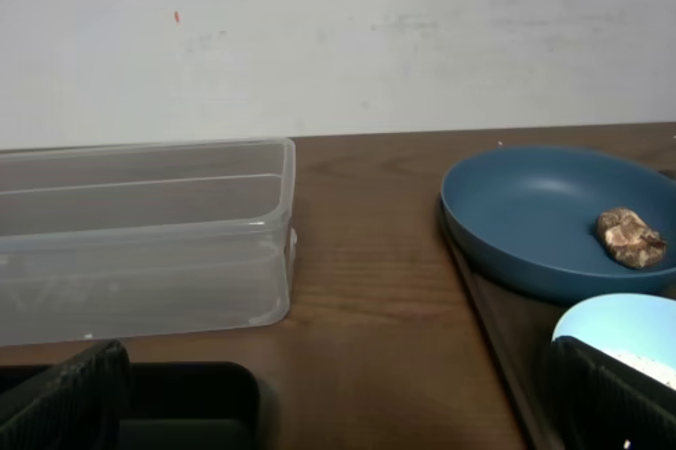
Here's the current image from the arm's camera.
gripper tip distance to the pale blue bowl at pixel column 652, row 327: 9.8 inches
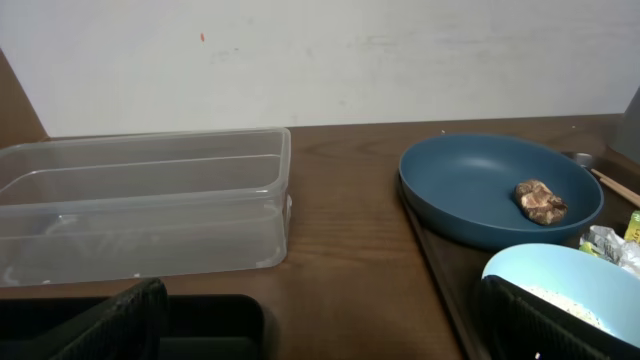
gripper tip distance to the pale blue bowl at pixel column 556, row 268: 9.8 inches
